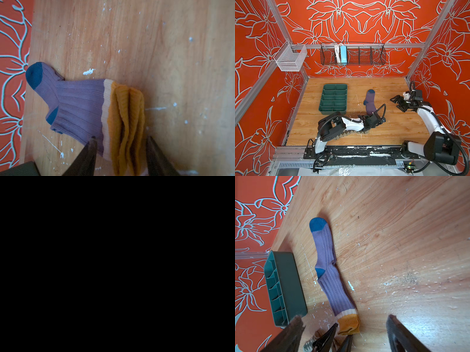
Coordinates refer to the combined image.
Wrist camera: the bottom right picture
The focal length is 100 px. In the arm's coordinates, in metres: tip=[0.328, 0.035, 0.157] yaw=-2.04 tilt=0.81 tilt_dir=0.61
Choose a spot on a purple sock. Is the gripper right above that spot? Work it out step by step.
Purple sock: at (329, 272)
Spot straight below the gripper: (392, 283)
Offset right in the picture ~ -0.181 m
Offset up in the picture ~ -0.002 m
Picture right, in the arm's axes = (cos(yaw), sin(yaw)) = (cos(-2.04), sin(-2.04)) = (-0.452, -0.892)
Picture up, in the arm's axes = (-sin(yaw), cos(yaw)) = (0.892, -0.452)
Move = offset right * picture right + offset up * picture up = -0.181 * (-0.452, -0.892) + (-0.002) * (0.892, -0.452) = (0.080, 0.162) m
New position = tip + move = (0.328, 0.035) + (0.080, 0.162) = (0.408, 0.197) m
Distance to move = sqrt(0.080**2 + 0.162**2) = 0.181 m
Lined up (within 0.02 m)? 0.181 >= 0.02, so no
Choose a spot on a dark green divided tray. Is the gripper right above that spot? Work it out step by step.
Dark green divided tray: at (291, 281)
Spot straight below the gripper: (392, 283)
Offset right in the picture ~ -0.401 m
Offset up in the picture ~ -0.068 m
Picture right, in the arm's axes = (cos(yaw), sin(yaw)) = (cos(-2.04), sin(-2.04)) = (-0.452, -0.892)
Picture up, in the arm's axes = (-sin(yaw), cos(yaw)) = (0.892, -0.452)
Move = offset right * picture right + offset up * picture up = -0.401 * (-0.452, -0.892) + (-0.068) * (0.892, -0.452) = (0.121, 0.388) m
New position = tip + move = (0.328, 0.035) + (0.121, 0.388) = (0.449, 0.423) m
Distance to move = sqrt(0.121**2 + 0.388**2) = 0.406 m
Lined up (within 0.02 m)? 0.406 >= 0.02, so no
